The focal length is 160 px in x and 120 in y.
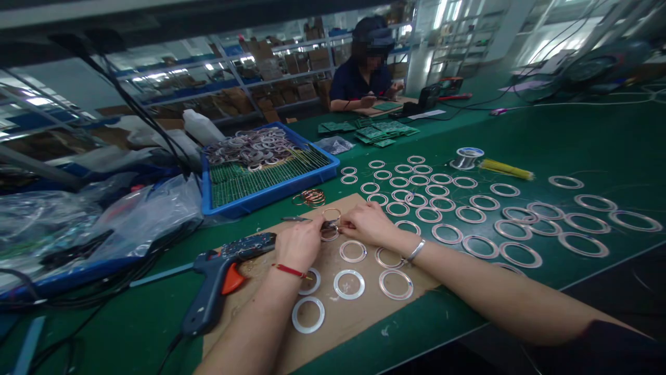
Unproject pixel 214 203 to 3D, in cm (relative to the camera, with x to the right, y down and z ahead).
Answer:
(-30.2, 5.7, 40.9)

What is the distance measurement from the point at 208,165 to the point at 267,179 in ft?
0.994

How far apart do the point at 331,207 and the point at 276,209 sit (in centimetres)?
15.8

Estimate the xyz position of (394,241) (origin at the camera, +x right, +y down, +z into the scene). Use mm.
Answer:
(94, 116, 254)

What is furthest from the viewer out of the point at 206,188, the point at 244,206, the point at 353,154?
the point at 353,154

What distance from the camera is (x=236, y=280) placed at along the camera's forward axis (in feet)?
0.971

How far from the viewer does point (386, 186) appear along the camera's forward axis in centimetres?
44.0

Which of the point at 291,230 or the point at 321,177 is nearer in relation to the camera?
the point at 291,230

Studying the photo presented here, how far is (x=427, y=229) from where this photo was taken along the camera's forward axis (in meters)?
0.329

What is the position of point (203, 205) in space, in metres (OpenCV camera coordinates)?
(-0.323, 0.064, 0.401)

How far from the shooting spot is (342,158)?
60.0 cm

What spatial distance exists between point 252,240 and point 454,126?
87.3cm

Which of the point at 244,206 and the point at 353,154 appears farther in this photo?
the point at 353,154

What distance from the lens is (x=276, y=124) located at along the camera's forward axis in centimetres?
76.9

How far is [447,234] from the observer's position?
1.032 feet

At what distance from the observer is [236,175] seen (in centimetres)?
50.4

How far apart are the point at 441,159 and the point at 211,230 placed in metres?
0.703

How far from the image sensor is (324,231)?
357 millimetres

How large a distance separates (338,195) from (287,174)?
0.546 feet

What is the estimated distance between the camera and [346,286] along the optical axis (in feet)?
0.891

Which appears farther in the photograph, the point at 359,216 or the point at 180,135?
the point at 180,135

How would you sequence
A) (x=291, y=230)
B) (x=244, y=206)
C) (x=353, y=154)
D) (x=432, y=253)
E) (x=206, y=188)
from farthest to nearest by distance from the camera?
(x=353, y=154) > (x=206, y=188) > (x=244, y=206) > (x=291, y=230) > (x=432, y=253)

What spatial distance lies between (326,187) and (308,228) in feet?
0.755
